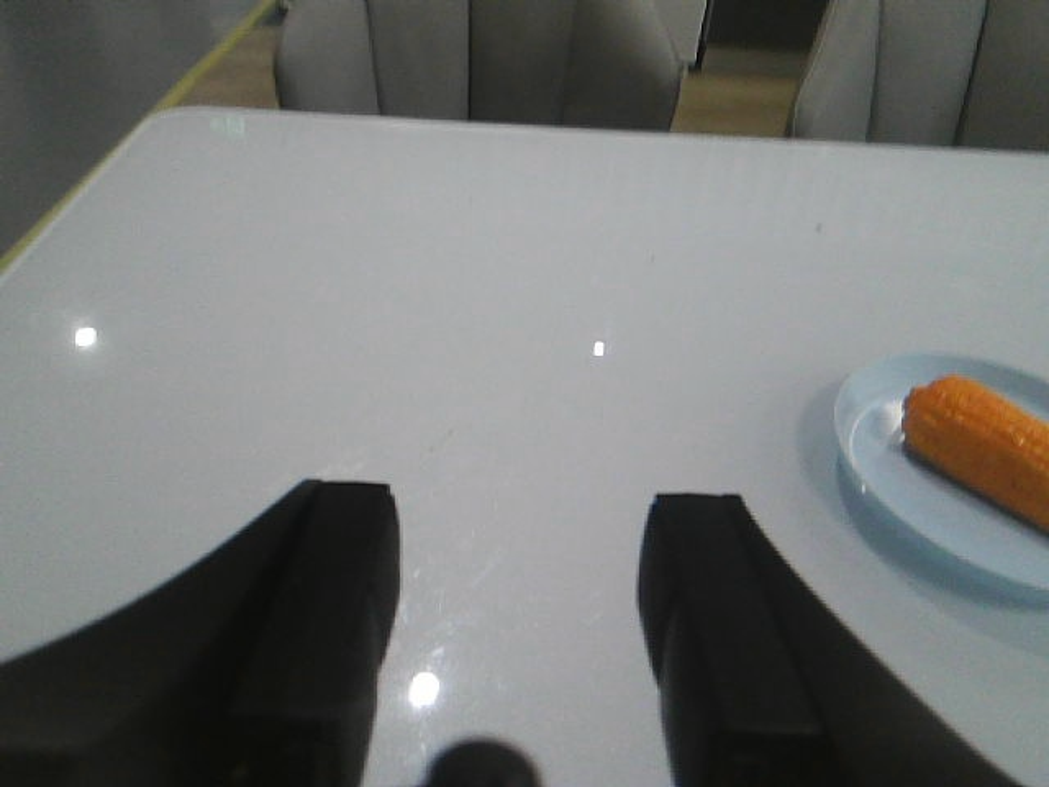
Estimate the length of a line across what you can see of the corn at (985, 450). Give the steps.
Real size: about 5.2 cm
Endpoints: (965, 486), (1012, 403)
Apparent size = sqrt((1012 - 965)^2 + (486 - 403)^2) = 95 px
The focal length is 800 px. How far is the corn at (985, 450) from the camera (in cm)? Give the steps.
Distance = focal length * real size / apparent size = 800 * 5.2 / 95 = 43.8 cm
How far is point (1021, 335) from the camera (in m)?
0.578
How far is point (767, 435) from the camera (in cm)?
48.1
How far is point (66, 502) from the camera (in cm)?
41.5
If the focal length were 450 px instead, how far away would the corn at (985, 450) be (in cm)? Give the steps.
Distance = focal length * real size / apparent size = 450 * 5.2 / 95 = 24.6 cm
